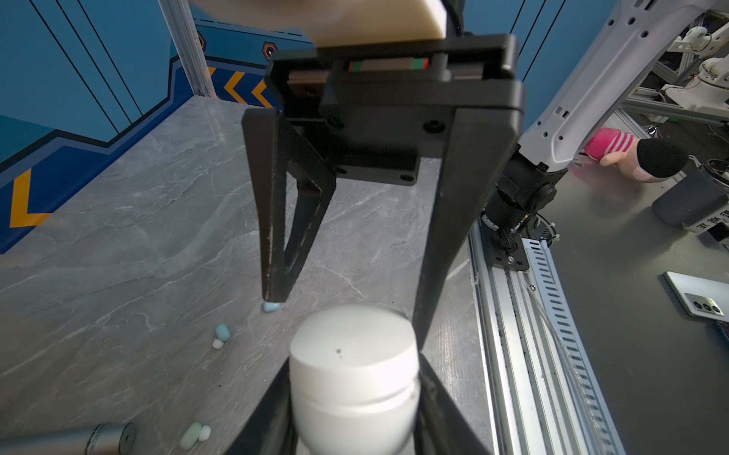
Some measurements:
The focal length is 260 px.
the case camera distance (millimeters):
66
